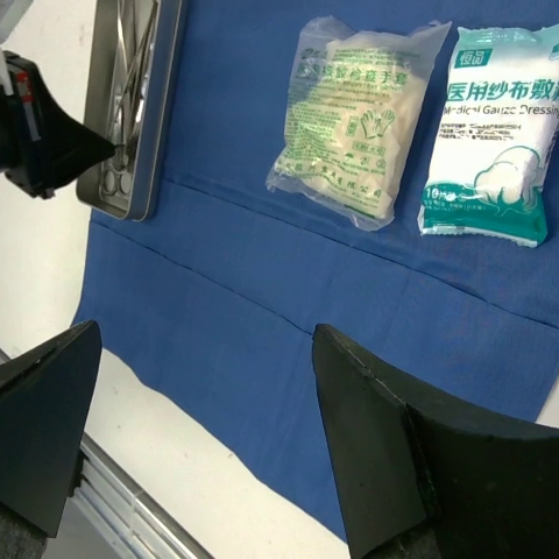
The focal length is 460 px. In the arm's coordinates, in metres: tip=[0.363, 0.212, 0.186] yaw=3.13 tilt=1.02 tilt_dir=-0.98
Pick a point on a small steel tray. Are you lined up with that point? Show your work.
Small steel tray: pixel (136, 32)
Where the gripper would land if lowered vertically: (405, 287)
Error right in the image ≈ -0.245 m
Error up in the image ≈ 0.213 m
Image right, in the arm's axes = (cos(yaw), sin(yaw)) = (cos(3.13), sin(3.13)) = (-1.000, 0.012)
Image up, in the arm's axes = (-sin(yaw), cos(yaw)) = (-0.012, -1.000)
Move = error right · image right + error up · image up = -0.245 · (-1.000, 0.012) + 0.213 · (-0.012, -1.000) = (0.242, -0.216) m
Target = tip + move = (0.363, 0.212) + (0.242, -0.216) = (0.605, -0.004) m
Length of the move = √(0.242² + (-0.216)²) = 0.324 m
Lined up (within 0.02 m)? 0.324 ≥ 0.02, so no
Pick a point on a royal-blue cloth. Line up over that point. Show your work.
Royal-blue cloth: pixel (209, 294)
Where the gripper would land if lowered vertically: (405, 287)
Error right in the image ≈ -0.162 m
Error up in the image ≈ -0.019 m
Image right, in the arm's axes = (cos(yaw), sin(yaw)) = (cos(3.13), sin(3.13)) = (-1.000, 0.012)
Image up, in the arm's axes = (-sin(yaw), cos(yaw)) = (-0.012, -1.000)
Move = error right · image right + error up · image up = -0.162 · (-1.000, 0.012) + (-0.019) · (-0.012, -1.000) = (0.162, 0.017) m
Target = tip + move = (0.363, 0.212) + (0.162, 0.017) = (0.525, 0.229) m
Length of the move = √(0.162² + 0.017²) = 0.163 m
Lined up already (within 0.02 m)? 0.163 ≥ 0.02, so no
